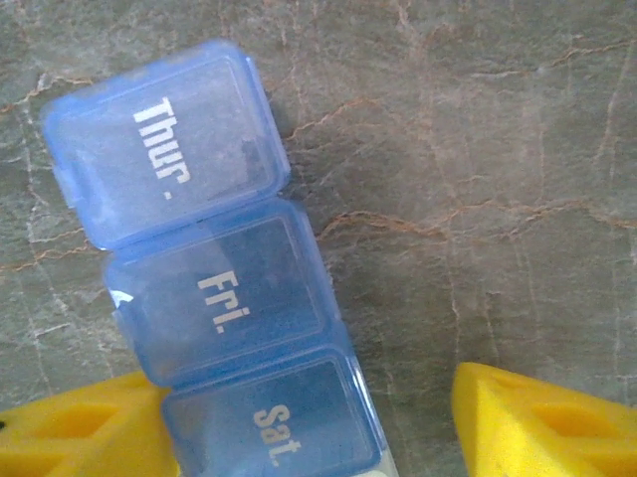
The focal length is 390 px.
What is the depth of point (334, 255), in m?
0.093
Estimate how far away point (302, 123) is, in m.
0.089
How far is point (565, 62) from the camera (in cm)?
8.5
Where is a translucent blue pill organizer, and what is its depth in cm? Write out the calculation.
Position in the image: (164, 146)
Opposite edges: (58, 181), (268, 109)
Size in the image = √((268 − 58)² + (181 − 109)²) = 222 px
True size ≈ 4.1 cm
Depth = focal length × true size / size in the image = 390 × 4.1 / 222 = 7.2 cm
